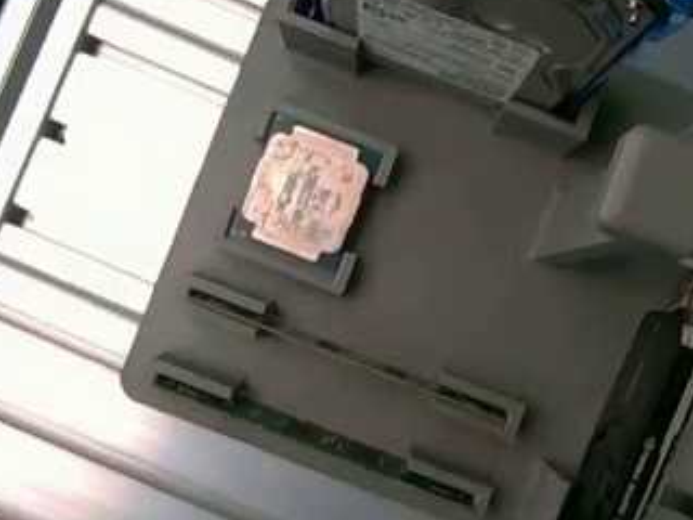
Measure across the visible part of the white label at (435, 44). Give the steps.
True size: about 6.2 cm
Opposite edges: (358, 14), (523, 79)
Size in pixels = sqrt((523 - 358)^2 + (79 - 14)^2) = 177 px
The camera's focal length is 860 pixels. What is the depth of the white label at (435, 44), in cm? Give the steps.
Distance from the camera = focal length * true size / size in pixels = 860 * 6.2 / 177 = 30.1 cm
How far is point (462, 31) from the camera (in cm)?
27.2
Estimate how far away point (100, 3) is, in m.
0.368
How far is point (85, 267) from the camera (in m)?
0.365
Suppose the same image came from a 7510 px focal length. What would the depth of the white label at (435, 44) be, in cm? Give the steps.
Distance from the camera = focal length * true size / size in pixels = 7510 * 6.2 / 177 = 263.1 cm
